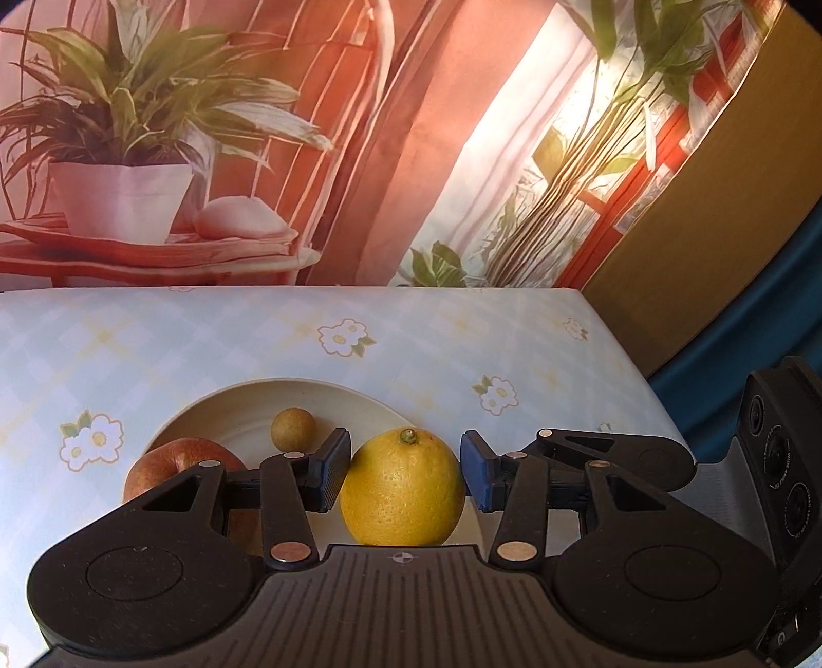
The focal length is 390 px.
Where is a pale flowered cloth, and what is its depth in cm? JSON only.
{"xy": [206, 334], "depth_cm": 24.7}
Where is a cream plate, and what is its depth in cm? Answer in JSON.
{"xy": [357, 399], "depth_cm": 23.2}
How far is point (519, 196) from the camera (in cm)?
43.1
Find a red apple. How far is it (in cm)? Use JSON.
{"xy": [170, 463], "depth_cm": 13.2}
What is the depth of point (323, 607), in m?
0.047
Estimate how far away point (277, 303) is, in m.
0.294
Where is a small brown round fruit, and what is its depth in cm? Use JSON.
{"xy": [293, 429], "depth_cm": 20.3}
